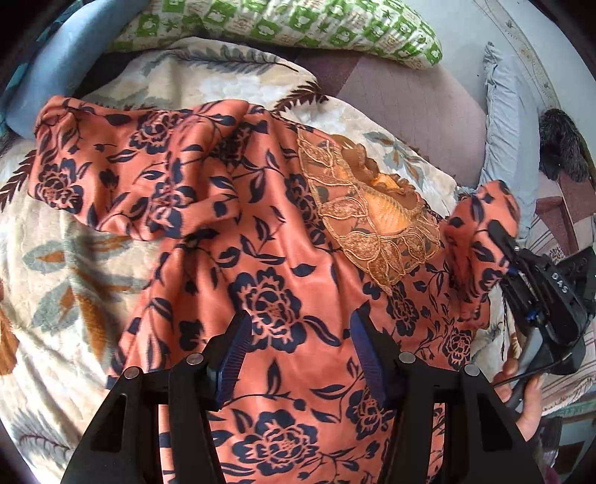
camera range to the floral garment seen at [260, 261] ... 22.5cm
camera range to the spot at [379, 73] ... 37.0cm
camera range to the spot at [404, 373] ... 6.9cm
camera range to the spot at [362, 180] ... 31.7cm
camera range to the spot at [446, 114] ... 43.4cm
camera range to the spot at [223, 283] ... 19.9cm
